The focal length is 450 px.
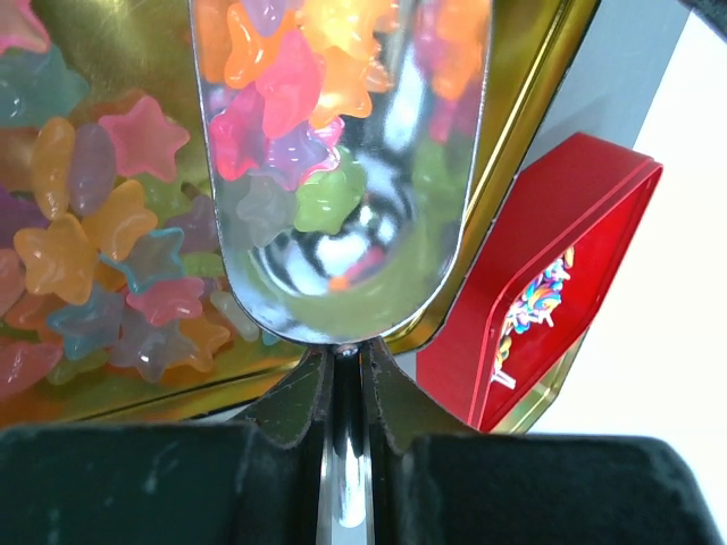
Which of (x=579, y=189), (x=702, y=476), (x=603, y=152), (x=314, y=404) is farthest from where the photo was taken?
(x=702, y=476)

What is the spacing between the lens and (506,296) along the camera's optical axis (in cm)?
23.0

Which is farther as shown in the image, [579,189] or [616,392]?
[616,392]

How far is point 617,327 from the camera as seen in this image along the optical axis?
54.1 cm

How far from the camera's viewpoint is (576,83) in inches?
11.02

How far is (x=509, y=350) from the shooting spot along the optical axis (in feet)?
1.335

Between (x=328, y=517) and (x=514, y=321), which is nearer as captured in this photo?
(x=328, y=517)

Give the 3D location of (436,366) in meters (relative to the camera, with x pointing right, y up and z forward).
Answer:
(0.052, -0.064, 0.317)

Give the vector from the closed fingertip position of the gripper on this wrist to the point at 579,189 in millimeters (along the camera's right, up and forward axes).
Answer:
(138, 74, 126)

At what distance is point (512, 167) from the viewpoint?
18.0 centimetres

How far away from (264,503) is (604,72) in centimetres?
35.4

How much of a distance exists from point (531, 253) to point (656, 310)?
1.144 ft

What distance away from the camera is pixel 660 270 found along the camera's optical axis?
18.42 inches

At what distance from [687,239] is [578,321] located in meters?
0.139

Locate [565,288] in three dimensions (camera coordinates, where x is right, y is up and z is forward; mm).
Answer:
(191, -12, 420)

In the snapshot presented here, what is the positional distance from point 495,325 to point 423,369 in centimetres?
11.2

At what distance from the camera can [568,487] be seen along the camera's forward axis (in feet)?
0.102

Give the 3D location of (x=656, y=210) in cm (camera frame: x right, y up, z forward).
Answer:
(29.4, 6.6, 44.3)

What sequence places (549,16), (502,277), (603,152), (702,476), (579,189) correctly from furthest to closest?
(702,476) → (603,152) → (579,189) → (502,277) → (549,16)

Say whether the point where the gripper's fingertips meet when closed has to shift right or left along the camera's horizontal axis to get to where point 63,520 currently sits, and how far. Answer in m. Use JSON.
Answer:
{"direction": "left", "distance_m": 0.016}

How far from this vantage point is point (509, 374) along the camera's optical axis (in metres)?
0.390

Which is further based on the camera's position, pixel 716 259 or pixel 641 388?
pixel 641 388

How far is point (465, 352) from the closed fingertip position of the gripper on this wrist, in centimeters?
14.4

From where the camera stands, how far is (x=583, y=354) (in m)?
0.603

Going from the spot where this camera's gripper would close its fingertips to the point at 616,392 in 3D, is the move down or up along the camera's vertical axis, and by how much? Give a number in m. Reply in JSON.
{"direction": "down", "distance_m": 0.135}

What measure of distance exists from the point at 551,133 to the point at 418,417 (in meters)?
0.272

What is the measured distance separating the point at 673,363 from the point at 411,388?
0.543m
